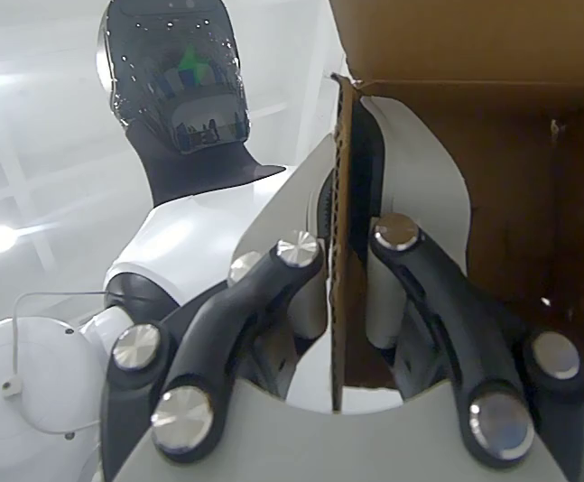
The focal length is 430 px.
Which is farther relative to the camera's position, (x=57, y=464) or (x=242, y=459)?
(x=57, y=464)

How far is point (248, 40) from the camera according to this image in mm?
4356

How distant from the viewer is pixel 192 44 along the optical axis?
1.588 feet

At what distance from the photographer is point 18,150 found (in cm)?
425.7

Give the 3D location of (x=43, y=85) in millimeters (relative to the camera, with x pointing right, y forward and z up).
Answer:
(-2312, 3951, 1415)

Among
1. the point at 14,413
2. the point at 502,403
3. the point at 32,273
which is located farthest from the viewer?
the point at 32,273

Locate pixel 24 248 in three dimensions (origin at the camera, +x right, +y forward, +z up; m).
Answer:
(-2.782, 4.860, -0.083)

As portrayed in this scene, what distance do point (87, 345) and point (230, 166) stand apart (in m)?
0.251

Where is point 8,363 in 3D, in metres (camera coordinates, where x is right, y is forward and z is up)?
(-0.191, 0.329, -0.082)

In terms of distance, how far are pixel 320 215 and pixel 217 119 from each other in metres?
0.435

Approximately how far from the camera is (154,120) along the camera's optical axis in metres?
0.483

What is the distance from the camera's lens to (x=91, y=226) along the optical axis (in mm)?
5066

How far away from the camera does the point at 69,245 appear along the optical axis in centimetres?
510.6

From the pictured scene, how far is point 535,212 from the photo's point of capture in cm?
17.4

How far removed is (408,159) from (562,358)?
50 millimetres

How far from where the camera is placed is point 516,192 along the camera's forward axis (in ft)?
0.568

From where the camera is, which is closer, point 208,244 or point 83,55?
point 208,244

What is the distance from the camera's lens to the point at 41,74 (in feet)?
12.721

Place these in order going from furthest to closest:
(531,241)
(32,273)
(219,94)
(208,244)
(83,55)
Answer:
1. (32,273)
2. (83,55)
3. (219,94)
4. (208,244)
5. (531,241)

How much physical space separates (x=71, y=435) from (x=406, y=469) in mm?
317

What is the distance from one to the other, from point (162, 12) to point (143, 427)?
0.507m

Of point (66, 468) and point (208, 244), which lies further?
point (208, 244)
